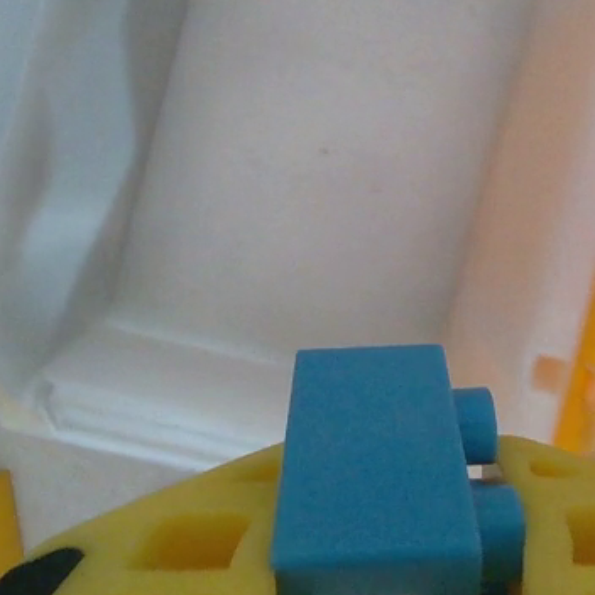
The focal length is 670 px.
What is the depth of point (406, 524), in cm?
6.3
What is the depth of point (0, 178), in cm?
12.3
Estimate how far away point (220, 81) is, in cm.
19.4
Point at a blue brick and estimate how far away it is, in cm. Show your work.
Pixel: (377, 534)
Edge pixels: (279, 486), (469, 486)
Size in the image = 469 - 279 = 190 px
Actual size: about 1.9 cm
Depth = focal length * actual size / size in the image = 670 * 1.9 / 190 = 6.7 cm
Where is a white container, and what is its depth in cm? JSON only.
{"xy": [264, 22], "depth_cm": 19.4}
